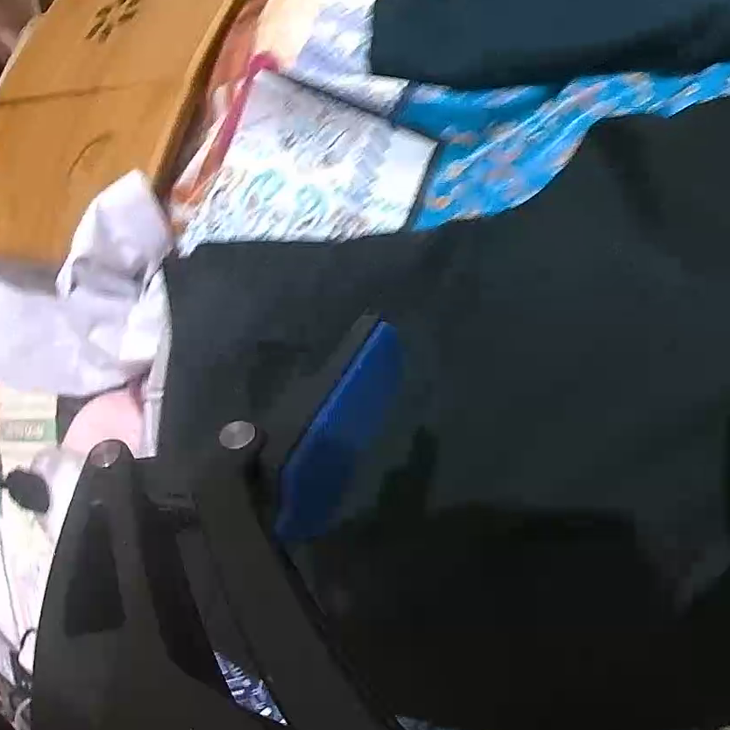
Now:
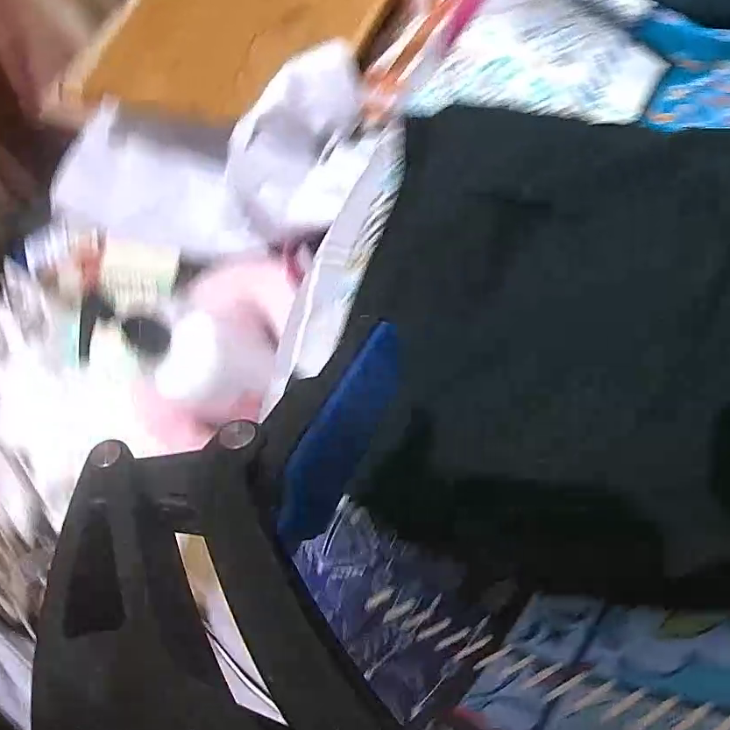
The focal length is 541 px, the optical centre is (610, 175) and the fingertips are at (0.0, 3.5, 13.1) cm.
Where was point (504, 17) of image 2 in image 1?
[263, 127]
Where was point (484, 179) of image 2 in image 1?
[239, 320]
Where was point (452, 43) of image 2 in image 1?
[221, 162]
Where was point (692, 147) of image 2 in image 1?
[452, 243]
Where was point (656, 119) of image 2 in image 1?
[432, 206]
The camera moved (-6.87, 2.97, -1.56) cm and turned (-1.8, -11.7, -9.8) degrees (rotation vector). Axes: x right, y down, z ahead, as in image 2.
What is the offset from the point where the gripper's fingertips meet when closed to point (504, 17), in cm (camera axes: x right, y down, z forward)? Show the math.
Same point in image 1: (263, 127)
Lens distortion: too large to triangulate
Estimated depth ≈ 31.1 cm
Right of the camera ≈ -6.4 cm
Down from the camera ≈ -9.4 cm
From the fingertips = (right, down, depth) − fingertips = (-6.4, -9.4, 31.1) − (0.0, 3.5, 13.1) = (-6.4, -12.9, 18.0) cm
Between the fingers? no
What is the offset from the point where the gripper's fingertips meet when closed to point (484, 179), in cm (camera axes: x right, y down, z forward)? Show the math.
Same point in image 1: (239, 320)
Lens distortion: too large to triangulate
Estimated depth ≈ 21.8 cm
Right of the camera = (x − centre x) × depth ÷ focal length = (484 − 610) × 21.8 ÷ 541 = -5.1 cm
Down from the camera = (y − centre y) × depth ÷ focal length = (179 − 175) × 21.8 ÷ 541 = 0.2 cm
From the fingertips = (right, down, depth) − fingertips = (-5.1, 0.2, 21.8) − (0.0, 3.5, 13.1) = (-5.1, -3.3, 8.7) cm
Between the fingers? no
